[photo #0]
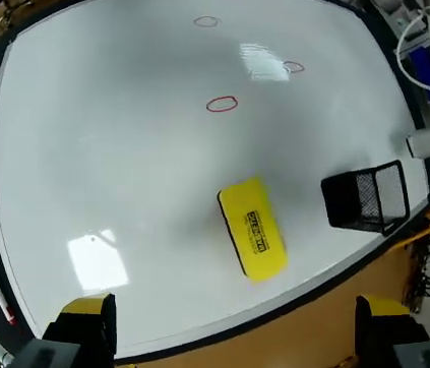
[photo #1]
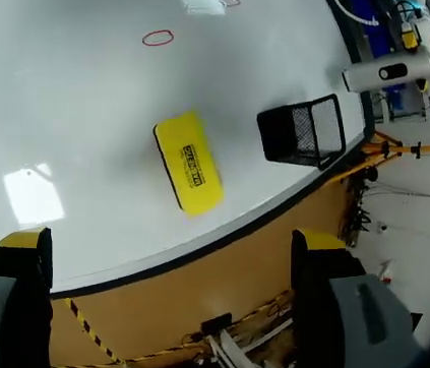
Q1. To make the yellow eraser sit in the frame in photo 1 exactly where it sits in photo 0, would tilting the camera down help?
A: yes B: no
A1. B

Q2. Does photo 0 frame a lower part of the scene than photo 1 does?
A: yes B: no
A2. B

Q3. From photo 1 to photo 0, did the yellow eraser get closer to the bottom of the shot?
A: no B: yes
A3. B

